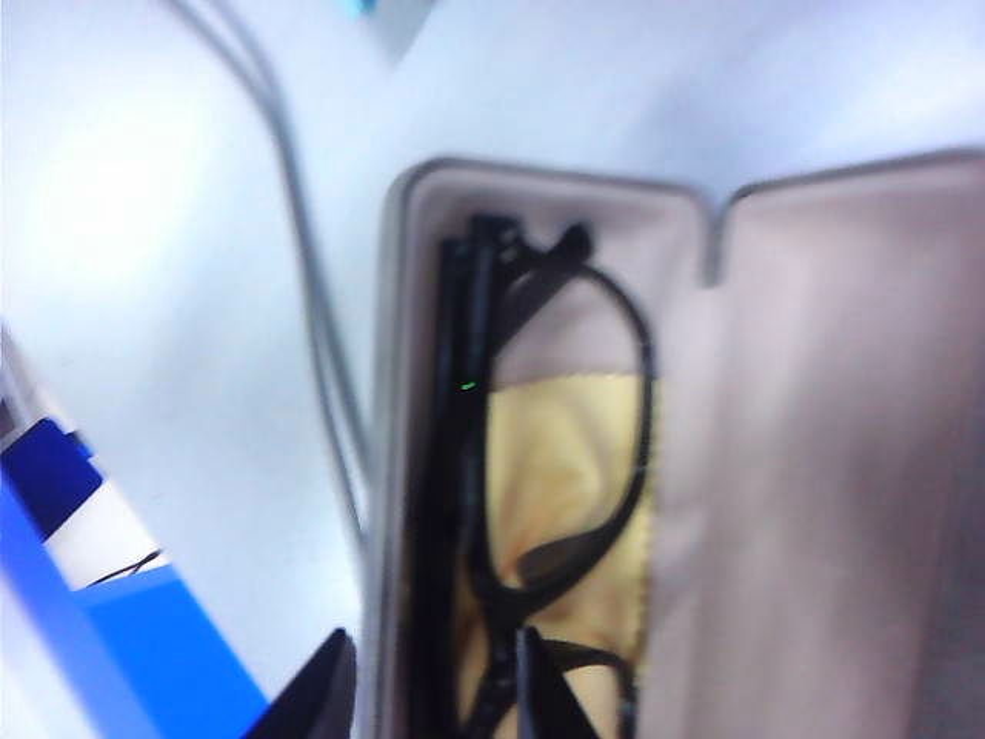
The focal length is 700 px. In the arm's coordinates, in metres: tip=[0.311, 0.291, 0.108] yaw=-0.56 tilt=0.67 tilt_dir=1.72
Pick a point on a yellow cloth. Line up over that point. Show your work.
Yellow cloth: pixel (562, 431)
Spot straight below the gripper: (592, 528)
Offset right in the image ≈ -0.007 m
Offset up in the image ≈ 0.020 m
Image right, in the arm's axes = (cos(yaw), sin(yaw)) = (cos(-0.56), sin(-0.56)) = (0.847, -0.531)
Image up, in the arm's axes = (-sin(yaw), cos(yaw)) = (0.531, 0.847)
Move = offset right × image right + offset up × image up = -0.007 × (0.847, -0.531) + 0.020 × (0.531, 0.847) = (0.005, 0.021) m
Target = tip + move = (0.311, 0.291) + (0.005, 0.021) = (0.316, 0.312) m
Length of the move = √(0.005² + 0.021²) = 0.022 m
Lined up already (within 0.02 m)? 0.022 ≥ 0.02, so no
